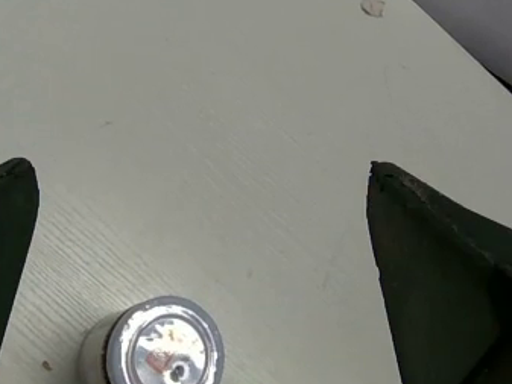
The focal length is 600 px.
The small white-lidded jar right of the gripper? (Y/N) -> N
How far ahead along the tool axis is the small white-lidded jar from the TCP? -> ~9 millimeters
